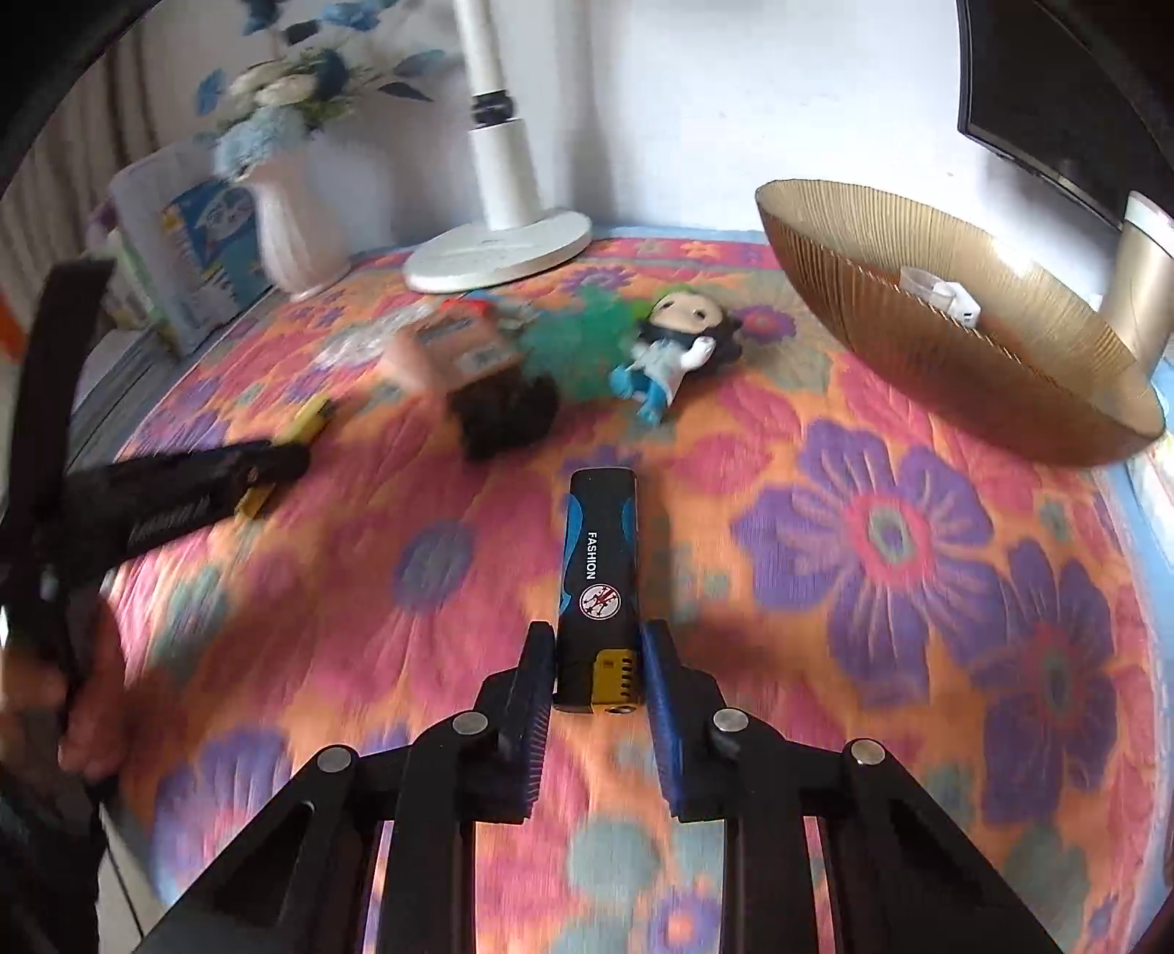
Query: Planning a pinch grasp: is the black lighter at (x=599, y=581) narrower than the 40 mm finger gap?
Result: yes
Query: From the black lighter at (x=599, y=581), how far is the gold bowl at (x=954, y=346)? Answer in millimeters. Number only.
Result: 133
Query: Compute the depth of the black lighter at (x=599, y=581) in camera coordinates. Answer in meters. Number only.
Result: 0.123
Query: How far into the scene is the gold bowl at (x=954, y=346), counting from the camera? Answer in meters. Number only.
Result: 0.098
